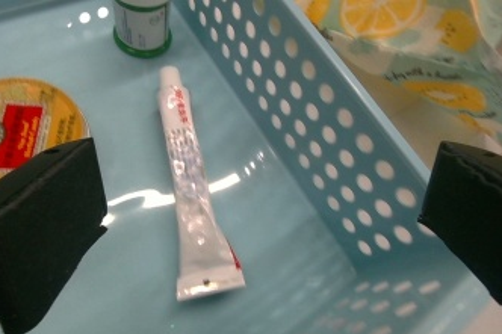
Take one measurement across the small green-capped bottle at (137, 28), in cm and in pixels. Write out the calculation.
Physical span ≈ 3.5 cm
Edges: (114, 28), (168, 28)
Span in pixels = 168 - 114 = 54 px
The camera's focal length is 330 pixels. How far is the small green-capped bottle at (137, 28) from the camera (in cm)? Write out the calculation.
Depth = focal length · physical span / span in pixels = 330 · 3.5 / 54 = 21.4 cm
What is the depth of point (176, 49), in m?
0.23
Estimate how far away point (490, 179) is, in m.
0.07
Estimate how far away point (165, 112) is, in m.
0.19
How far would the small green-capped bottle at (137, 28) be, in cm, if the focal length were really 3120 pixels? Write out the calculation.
Depth = focal length · physical span / span in pixels = 3120 · 3.5 / 54 = 202.2 cm
